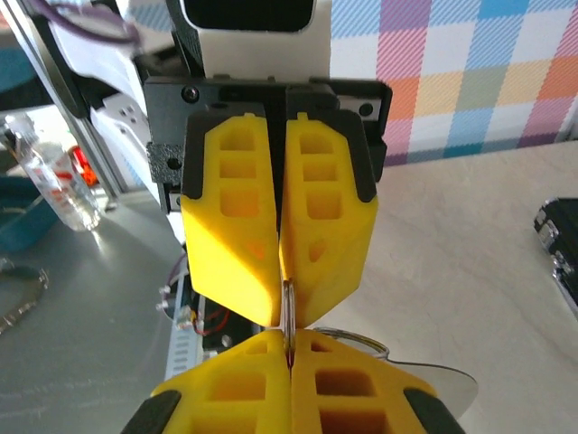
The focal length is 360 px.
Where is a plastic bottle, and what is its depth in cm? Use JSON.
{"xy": [41, 155], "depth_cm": 58.6}
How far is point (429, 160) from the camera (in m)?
0.821
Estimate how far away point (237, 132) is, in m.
0.111
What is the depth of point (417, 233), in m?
0.604
